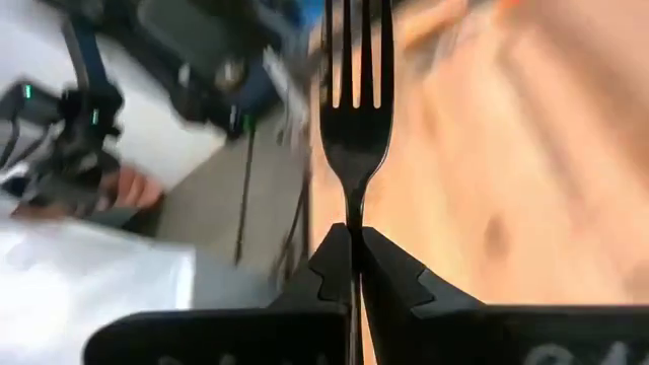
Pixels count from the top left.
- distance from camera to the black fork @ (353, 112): 10.3 centimeters
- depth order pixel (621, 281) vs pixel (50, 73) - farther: pixel (50, 73)
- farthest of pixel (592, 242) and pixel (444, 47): pixel (444, 47)
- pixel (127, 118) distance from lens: 281.9 centimeters
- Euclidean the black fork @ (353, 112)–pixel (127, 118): 328.5 centimeters
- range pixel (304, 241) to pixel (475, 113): 29.8 centimeters
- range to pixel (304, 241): 50.8 centimeters
